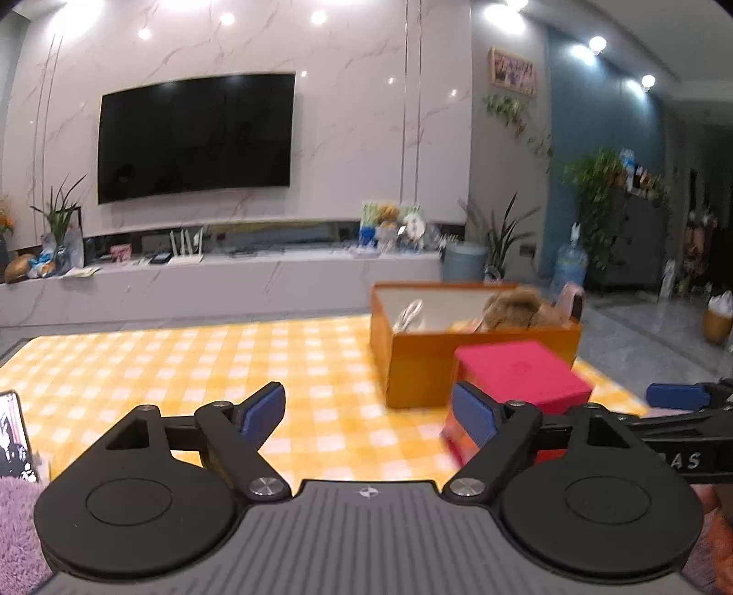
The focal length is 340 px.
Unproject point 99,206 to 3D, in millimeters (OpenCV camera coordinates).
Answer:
(-1700, -638, 1570)

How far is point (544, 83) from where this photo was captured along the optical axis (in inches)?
78.72

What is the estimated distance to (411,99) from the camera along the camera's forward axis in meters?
1.859

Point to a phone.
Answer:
(13, 434)

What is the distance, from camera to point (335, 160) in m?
1.890

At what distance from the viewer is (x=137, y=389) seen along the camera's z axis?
0.427 m

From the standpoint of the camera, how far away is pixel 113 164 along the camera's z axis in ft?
4.715

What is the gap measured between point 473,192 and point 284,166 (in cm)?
127.3

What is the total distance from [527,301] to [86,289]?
7.160 ft

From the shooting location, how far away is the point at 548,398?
10.48 inches

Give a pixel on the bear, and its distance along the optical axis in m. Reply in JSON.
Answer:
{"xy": [517, 306], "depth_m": 0.482}

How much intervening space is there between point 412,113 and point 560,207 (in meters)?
1.440

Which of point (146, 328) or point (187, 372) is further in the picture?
point (146, 328)

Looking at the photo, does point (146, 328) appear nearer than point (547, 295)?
Yes

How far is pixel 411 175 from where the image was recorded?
6.683ft

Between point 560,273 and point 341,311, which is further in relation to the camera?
point 560,273

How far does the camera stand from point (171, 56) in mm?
1380

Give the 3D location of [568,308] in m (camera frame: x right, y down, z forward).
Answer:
(1.178, 0.006, 1.756)

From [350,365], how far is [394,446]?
198 mm
